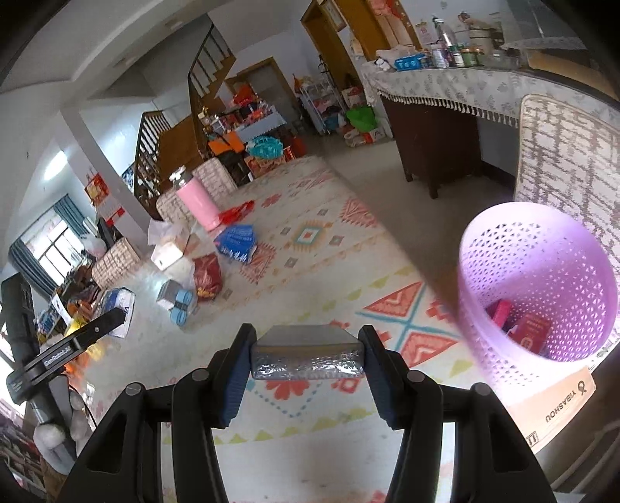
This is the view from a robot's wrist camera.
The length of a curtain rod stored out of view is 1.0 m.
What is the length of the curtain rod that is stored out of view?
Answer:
1.0 m
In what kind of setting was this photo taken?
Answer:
A cluttered home interior
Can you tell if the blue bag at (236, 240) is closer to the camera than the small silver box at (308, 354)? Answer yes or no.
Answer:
no
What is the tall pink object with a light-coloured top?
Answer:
It appears to be a bottle or flask.
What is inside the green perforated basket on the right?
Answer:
The perforated basket on the right is purple rather than green, and it holds small red or pink boxes.
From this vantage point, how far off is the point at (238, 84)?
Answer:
~3.387 meters
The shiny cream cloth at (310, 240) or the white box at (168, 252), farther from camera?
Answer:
the white box
